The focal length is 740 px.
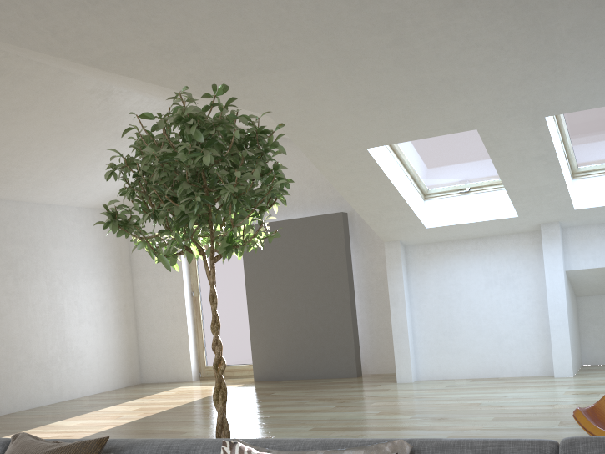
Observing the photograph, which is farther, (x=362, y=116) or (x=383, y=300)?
(x=383, y=300)

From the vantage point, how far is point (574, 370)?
26.6ft

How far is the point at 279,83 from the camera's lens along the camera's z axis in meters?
6.26

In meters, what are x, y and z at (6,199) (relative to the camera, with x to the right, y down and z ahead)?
(-3.88, -0.34, 9.91)

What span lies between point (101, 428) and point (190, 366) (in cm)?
396

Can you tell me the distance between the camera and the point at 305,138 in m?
6.99

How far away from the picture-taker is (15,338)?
9699mm

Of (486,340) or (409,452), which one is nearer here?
(409,452)

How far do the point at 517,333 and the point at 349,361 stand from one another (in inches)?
96.2

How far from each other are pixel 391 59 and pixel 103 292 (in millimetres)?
6994

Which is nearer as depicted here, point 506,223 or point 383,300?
point 506,223

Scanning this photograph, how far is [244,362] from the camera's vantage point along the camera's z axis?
11.2 meters

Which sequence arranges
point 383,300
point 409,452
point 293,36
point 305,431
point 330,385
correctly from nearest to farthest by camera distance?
point 409,452 → point 293,36 → point 305,431 → point 330,385 → point 383,300

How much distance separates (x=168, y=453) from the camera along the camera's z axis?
2.54m

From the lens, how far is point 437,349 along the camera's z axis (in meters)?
8.82

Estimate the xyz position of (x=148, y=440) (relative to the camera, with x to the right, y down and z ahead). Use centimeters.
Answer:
(-56, 77, 264)

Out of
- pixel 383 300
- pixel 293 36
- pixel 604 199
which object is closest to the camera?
pixel 293 36

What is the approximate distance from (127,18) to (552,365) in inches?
226

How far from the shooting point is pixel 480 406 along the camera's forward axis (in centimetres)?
665

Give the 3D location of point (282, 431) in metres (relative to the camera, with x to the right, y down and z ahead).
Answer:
(-0.17, 1.77, 6.29)

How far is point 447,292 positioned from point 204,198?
6.48 metres

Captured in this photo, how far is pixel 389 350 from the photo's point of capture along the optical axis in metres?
9.97

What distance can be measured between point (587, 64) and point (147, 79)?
3522 mm
